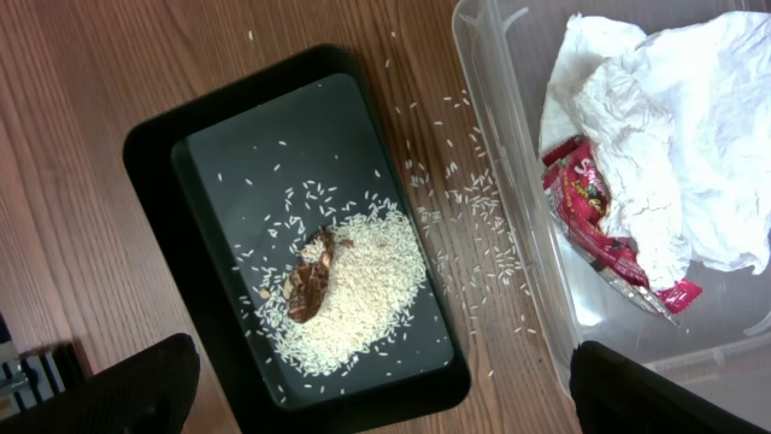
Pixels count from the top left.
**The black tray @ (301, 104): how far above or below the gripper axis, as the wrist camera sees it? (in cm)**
up 2.0 centimetres

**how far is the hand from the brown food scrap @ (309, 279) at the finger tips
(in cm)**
20.8 centimetres

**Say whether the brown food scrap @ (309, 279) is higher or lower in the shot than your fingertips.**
higher

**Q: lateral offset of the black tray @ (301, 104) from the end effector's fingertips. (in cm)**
left 6.5 centimetres

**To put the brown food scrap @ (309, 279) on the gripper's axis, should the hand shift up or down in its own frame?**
down

